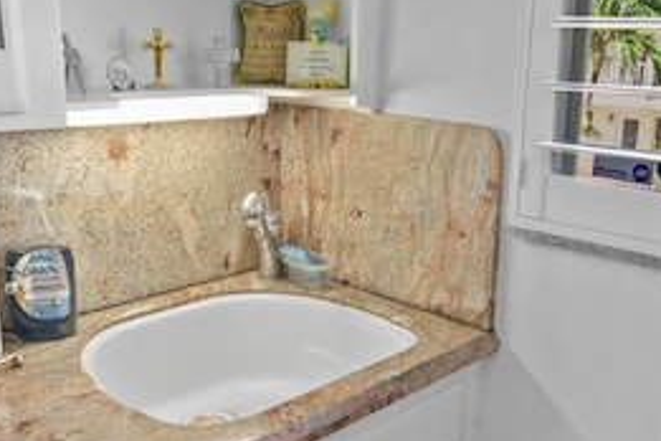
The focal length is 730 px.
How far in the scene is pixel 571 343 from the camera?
54.2 inches

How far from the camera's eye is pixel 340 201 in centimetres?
173

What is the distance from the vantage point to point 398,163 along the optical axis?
5.18 feet

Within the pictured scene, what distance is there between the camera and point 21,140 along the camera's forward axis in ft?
4.70

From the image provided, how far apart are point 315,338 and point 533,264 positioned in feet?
1.73

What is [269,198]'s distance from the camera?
186cm

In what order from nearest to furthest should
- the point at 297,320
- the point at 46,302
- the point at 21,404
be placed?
the point at 21,404 < the point at 46,302 < the point at 297,320

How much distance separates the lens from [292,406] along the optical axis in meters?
1.15

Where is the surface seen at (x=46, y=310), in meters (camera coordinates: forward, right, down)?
(1.40, -0.52, 0.17)

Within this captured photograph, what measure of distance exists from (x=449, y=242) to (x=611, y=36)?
520 millimetres

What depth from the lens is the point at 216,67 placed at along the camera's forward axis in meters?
1.63

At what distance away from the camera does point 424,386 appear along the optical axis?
134 cm

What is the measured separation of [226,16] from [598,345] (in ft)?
3.52

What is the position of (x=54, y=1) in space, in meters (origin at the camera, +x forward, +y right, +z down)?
(1.14, -0.41, -0.33)

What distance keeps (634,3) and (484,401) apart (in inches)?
33.5

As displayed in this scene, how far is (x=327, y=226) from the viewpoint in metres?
1.78

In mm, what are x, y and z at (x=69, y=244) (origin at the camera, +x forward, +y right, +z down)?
(1526, -522, 50)

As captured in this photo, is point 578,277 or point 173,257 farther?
point 173,257

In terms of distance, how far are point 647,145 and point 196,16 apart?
99cm

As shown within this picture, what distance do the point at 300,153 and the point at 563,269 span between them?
0.73 meters

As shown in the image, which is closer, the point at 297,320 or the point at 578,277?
the point at 578,277

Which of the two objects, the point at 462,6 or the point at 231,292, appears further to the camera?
the point at 231,292

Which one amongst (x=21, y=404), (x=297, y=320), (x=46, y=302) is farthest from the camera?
(x=297, y=320)
